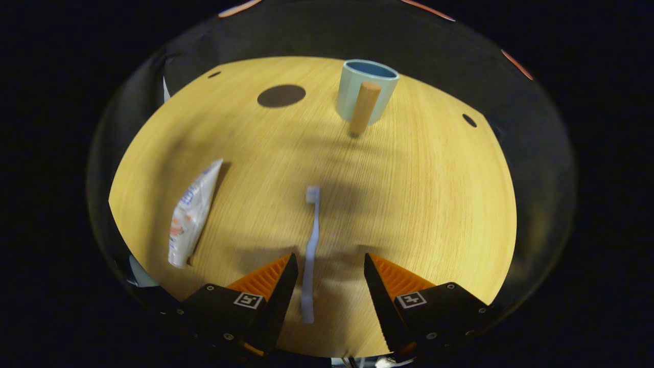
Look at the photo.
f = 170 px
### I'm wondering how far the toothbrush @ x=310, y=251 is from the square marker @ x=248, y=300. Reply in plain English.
It's about 4.0 inches.

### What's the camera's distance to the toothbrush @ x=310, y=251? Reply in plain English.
Maybe 6.4 inches.

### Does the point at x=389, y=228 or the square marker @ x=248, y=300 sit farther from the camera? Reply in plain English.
The point at x=389, y=228 is further away.

